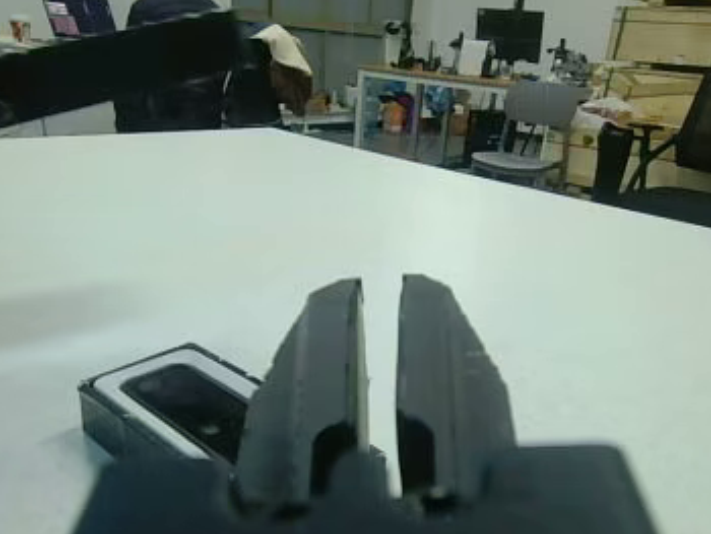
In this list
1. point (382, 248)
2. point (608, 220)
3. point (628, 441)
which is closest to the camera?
point (628, 441)

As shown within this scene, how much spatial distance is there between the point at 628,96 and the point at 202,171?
2.98 metres

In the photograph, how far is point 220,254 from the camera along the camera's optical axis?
0.43 meters

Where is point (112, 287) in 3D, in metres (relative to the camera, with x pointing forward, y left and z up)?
(0.363, 0.143, -0.012)

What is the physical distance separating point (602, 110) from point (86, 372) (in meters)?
3.15

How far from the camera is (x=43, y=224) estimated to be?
0.46 metres

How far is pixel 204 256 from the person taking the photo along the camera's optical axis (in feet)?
1.38

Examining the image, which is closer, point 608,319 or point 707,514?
point 707,514

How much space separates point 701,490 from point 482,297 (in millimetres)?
187

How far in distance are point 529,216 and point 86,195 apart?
40.9 cm

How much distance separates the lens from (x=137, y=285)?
1.208 feet

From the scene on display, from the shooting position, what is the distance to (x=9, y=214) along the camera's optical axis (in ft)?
1.56

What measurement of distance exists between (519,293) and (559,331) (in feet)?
0.19

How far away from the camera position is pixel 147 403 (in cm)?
21.2

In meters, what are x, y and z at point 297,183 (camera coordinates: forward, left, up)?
(0.647, 0.061, 0.087)

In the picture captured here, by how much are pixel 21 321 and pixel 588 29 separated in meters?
4.72

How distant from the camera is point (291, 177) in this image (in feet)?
2.19

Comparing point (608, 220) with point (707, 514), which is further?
point (608, 220)

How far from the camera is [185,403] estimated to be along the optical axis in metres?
0.21

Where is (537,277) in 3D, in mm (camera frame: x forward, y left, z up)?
(428, -130, -7)

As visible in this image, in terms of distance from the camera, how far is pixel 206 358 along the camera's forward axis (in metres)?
0.24

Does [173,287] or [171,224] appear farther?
[171,224]

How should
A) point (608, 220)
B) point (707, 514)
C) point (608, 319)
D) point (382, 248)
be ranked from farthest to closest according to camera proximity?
point (608, 220), point (382, 248), point (608, 319), point (707, 514)
